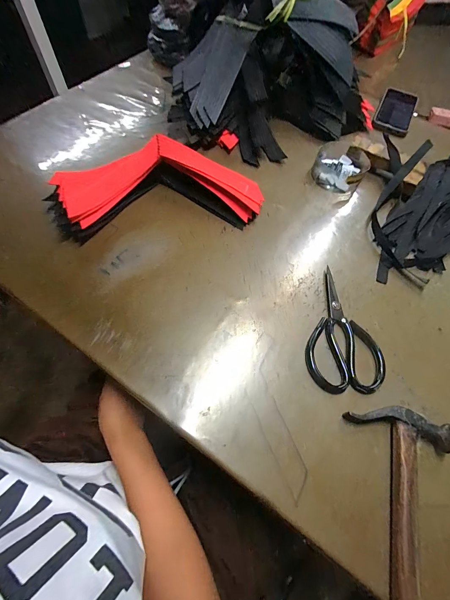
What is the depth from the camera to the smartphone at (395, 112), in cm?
66.3
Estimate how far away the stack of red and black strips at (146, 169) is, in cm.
46.9
